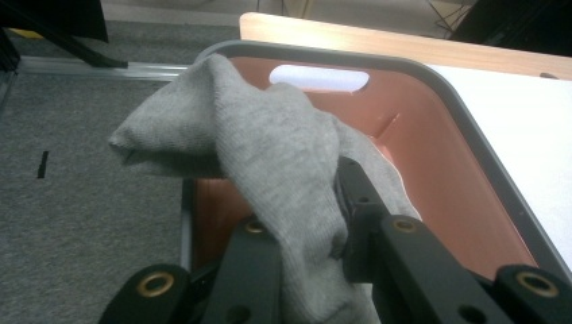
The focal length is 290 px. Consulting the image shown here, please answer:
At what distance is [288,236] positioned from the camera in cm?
7.1

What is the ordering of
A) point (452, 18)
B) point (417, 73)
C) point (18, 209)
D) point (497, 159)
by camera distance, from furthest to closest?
point (452, 18), point (18, 209), point (417, 73), point (497, 159)

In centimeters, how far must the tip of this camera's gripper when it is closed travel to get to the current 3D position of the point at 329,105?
15.3

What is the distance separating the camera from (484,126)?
35.5 cm

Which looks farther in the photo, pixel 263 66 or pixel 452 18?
pixel 452 18

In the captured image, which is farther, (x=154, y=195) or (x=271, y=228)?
(x=154, y=195)

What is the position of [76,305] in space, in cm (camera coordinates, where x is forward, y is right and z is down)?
(69.3, -50.0, 34.6)

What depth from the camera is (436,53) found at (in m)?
0.466

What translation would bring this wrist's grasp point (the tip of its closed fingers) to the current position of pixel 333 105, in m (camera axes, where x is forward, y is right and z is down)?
(0.141, 0.032, -0.055)

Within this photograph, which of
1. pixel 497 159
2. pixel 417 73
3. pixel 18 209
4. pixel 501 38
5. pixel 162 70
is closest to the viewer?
pixel 497 159

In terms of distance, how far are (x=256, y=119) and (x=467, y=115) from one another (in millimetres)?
189

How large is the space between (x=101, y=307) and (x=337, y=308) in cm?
84.0

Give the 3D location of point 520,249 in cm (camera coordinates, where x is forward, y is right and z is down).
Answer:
(17.0, 13.8, 5.1)

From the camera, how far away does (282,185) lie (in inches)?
3.00

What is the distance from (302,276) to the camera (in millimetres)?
71

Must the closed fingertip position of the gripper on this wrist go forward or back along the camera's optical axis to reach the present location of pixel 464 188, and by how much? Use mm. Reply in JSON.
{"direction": "forward", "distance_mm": 93}

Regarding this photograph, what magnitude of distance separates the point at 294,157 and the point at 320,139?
0.013 meters

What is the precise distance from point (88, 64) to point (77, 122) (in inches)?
10.02

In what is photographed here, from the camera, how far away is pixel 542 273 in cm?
5.9

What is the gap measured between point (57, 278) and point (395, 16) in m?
2.043

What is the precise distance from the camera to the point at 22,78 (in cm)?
99.5

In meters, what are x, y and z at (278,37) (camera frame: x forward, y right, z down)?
(0.389, -0.009, -0.166)

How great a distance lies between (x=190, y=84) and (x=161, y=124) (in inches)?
0.66

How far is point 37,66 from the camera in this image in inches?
40.20

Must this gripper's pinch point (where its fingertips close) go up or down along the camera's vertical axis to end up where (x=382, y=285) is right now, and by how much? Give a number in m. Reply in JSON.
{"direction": "down", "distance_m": 0.024}

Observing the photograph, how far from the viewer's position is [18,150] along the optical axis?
2.828ft

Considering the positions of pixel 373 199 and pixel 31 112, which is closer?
pixel 373 199
